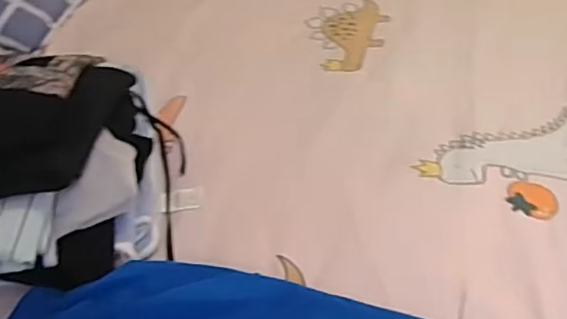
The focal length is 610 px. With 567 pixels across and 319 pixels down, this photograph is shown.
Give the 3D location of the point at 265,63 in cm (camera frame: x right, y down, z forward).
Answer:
(-2.8, -15.6, 100.8)

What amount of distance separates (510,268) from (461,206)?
0.103 m

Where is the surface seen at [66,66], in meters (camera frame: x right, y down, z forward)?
(-0.265, -0.113, 0.766)

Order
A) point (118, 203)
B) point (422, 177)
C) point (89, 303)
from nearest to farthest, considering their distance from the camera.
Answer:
point (89, 303), point (118, 203), point (422, 177)

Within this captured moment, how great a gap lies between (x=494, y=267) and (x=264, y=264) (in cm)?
25.2

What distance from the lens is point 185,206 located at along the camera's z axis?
0.750 m

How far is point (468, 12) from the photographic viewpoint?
1068 mm

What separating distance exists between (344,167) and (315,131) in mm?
85

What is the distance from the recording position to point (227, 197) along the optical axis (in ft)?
2.504

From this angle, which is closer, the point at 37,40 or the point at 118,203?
the point at 118,203

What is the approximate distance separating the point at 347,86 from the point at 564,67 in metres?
0.349

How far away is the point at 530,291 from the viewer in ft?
2.046

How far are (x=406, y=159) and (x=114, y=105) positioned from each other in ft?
1.224

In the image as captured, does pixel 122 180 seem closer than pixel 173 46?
Yes

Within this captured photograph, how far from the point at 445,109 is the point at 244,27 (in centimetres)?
41.5

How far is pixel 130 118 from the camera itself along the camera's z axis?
775mm

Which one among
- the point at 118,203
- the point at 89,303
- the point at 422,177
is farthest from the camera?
the point at 422,177

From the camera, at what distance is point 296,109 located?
89.1 cm

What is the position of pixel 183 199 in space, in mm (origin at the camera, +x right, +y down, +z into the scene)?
(-123, 50, 760)

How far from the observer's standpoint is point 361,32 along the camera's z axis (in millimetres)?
1043

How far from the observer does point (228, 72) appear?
994 mm

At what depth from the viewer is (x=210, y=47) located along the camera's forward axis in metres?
1.055
